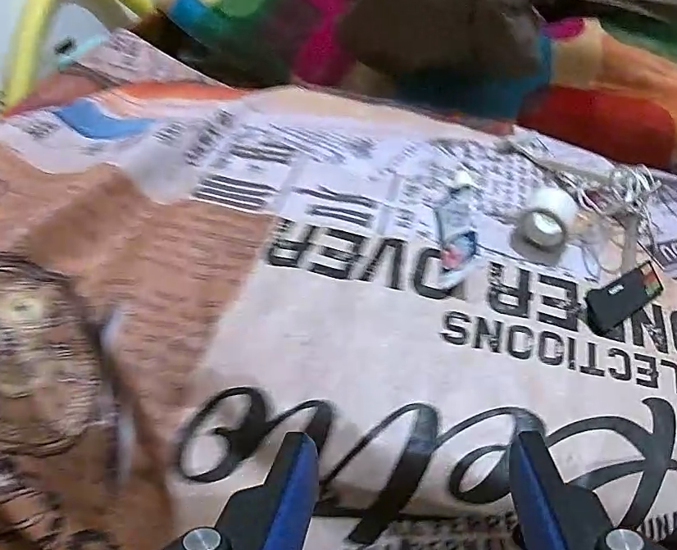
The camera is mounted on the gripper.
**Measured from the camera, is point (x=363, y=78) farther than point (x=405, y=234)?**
Yes

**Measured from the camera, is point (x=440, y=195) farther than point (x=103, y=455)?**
Yes

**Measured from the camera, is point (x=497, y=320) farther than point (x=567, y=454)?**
Yes

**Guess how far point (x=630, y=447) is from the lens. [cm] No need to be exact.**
22

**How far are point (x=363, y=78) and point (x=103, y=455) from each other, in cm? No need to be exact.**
48

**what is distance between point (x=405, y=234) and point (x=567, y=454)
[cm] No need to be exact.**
17

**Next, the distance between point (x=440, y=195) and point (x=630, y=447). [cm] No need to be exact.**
21

